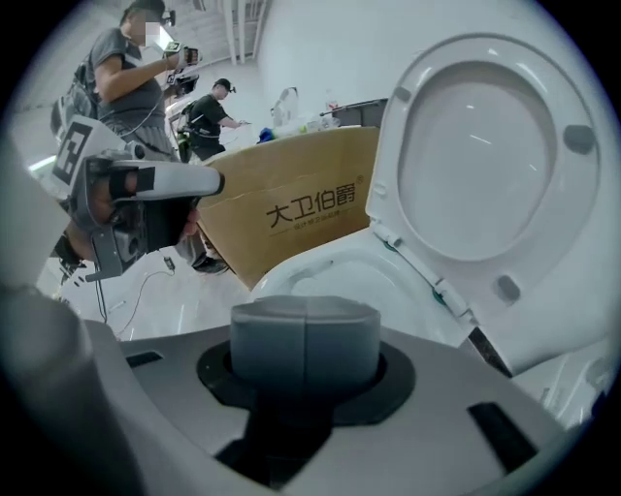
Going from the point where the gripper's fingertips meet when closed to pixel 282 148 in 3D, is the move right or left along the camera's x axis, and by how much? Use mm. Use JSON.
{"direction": "left", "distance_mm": 68}

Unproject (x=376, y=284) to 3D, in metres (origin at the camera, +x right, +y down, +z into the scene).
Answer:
(0.187, 0.104, 0.378)

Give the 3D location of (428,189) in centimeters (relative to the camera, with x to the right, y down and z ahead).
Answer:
(20.8, -10.1, 20.6)

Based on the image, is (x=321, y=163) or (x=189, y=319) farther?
(x=189, y=319)

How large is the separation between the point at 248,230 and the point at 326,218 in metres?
0.293

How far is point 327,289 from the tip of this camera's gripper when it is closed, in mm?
314

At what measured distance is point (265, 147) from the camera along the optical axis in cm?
34.2

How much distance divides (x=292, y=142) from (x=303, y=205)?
0.207 meters

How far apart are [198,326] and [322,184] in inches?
38.01

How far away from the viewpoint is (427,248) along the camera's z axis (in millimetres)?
226

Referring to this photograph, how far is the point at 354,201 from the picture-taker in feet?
1.833

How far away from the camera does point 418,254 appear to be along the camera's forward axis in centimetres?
26.7

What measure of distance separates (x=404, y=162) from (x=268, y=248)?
19.73 inches

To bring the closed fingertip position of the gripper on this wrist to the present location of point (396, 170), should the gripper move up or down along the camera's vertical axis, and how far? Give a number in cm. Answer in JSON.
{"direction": "up", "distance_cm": 20.2}

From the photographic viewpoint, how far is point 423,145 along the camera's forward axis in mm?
183

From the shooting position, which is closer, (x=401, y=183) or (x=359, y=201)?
(x=401, y=183)

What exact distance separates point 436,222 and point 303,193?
38.4 centimetres

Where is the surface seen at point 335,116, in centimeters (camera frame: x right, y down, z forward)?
(10.7, -54.8, 49.0)

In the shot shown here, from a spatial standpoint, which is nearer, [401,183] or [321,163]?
[401,183]

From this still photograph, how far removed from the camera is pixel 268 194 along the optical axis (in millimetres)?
433

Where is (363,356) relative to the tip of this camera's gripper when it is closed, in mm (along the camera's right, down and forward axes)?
(30, -5, -54)

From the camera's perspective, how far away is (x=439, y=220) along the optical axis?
20.1 cm

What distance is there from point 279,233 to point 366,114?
0.541 m

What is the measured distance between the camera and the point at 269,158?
36.5 cm

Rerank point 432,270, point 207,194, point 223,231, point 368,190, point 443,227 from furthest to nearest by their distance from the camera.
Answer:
point 368,190 → point 223,231 → point 432,270 → point 443,227 → point 207,194

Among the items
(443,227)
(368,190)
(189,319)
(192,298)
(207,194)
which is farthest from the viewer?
(192,298)

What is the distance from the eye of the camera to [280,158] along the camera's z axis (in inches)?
14.80
